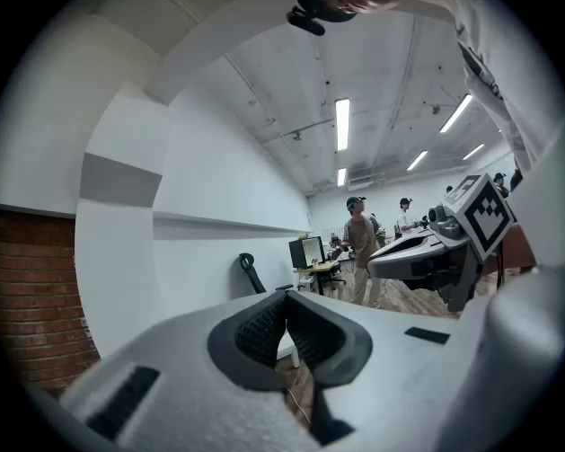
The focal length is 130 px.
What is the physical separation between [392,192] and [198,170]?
649.1 cm

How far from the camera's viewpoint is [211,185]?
1.105 m

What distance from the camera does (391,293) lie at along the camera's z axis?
1.854 metres

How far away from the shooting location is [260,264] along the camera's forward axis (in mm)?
1847

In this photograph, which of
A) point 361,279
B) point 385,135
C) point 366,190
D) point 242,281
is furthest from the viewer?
point 366,190

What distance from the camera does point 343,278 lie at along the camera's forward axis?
3.291 meters

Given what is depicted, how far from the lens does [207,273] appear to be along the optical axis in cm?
105.9

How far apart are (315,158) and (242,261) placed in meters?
3.462

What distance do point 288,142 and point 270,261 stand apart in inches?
94.19

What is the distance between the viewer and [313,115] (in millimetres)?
1967

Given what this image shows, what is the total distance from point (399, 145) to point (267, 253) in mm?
4976

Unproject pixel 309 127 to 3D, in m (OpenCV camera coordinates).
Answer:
(0.498, -1.827, 2.138)

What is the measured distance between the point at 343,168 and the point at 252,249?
3410mm

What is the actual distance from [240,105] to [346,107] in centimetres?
155.8

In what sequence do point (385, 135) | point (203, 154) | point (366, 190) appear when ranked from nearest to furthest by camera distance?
point (203, 154) → point (385, 135) → point (366, 190)

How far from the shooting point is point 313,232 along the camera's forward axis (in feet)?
18.085

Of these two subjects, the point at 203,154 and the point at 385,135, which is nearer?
the point at 203,154

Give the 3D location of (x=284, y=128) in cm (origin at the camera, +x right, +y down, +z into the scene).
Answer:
(3.3, -182.3, 218.3)

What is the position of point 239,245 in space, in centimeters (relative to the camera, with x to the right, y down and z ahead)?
(-50.6, 23.3, 153.9)

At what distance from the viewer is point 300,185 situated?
15.649 feet

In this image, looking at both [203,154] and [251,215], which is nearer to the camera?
[203,154]

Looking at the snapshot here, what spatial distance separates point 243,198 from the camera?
155.2cm
